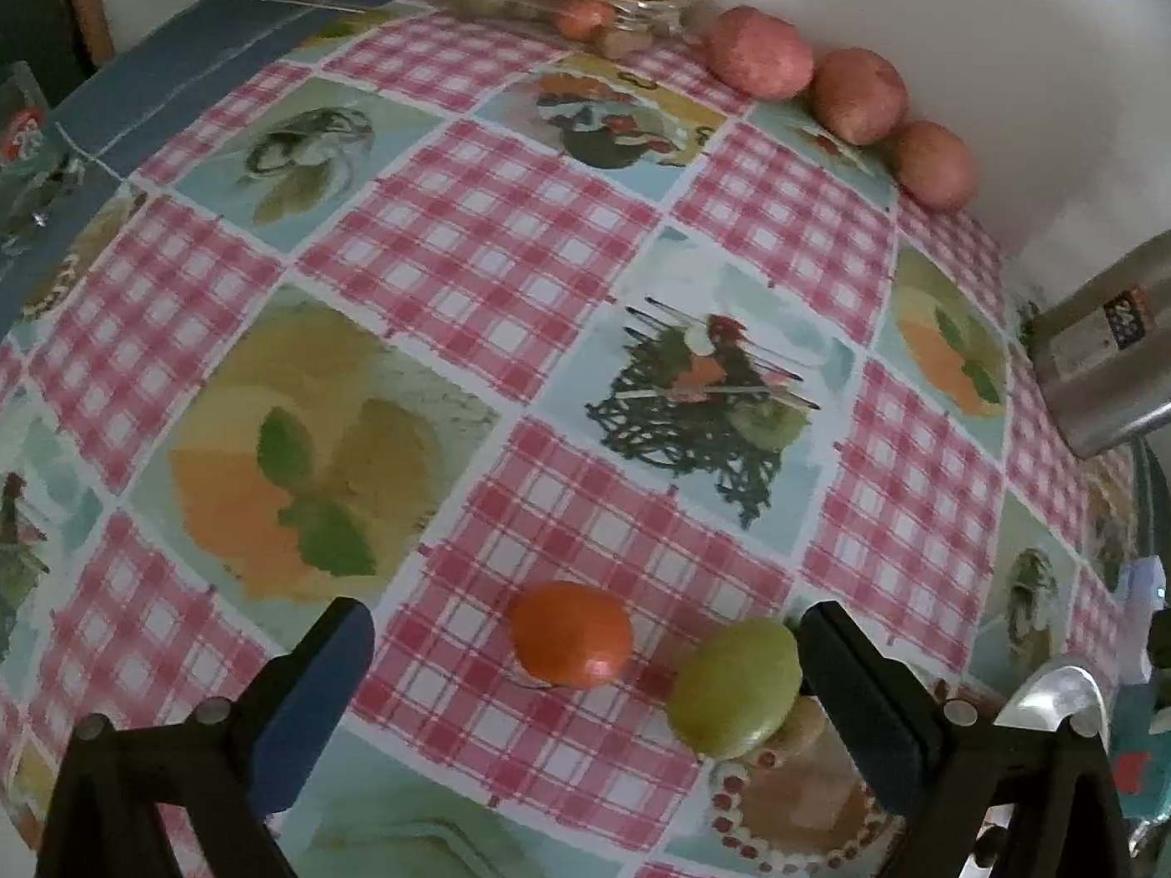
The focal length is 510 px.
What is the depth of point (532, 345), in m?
0.198
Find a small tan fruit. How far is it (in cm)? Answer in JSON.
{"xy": [737, 690], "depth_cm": 14.0}
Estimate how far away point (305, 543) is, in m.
0.159
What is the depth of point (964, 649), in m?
0.194
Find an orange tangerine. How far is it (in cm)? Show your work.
Pixel: (570, 633)
Edges: (507, 635), (633, 635)
Size in the image = 633 - 507 = 126 px
True size ≈ 3.7 cm
Depth = focal length · true size / size in the image = 510 · 3.7 / 126 = 15.0 cm
